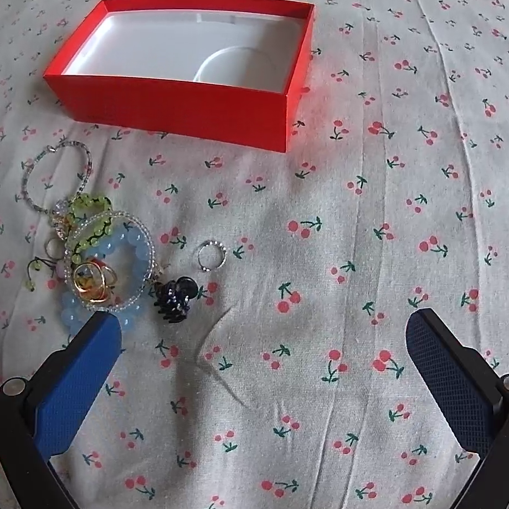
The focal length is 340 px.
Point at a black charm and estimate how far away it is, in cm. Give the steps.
Location: (175, 294)
Edge pixels: (173, 280), (182, 320)
Apparent span = √((182 - 173)² + (320 - 280)²) = 41 px
Real span ≈ 2.3 cm
Distance from the camera = focal length · real span / apparent span = 340 · 2.3 / 41 = 19.1 cm
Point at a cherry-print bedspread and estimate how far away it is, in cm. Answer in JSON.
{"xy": [492, 162], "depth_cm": 20.9}
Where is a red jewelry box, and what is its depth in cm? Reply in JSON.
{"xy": [203, 66], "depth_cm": 21.4}
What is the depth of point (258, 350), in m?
0.167
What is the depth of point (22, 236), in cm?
20.5
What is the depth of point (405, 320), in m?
0.176
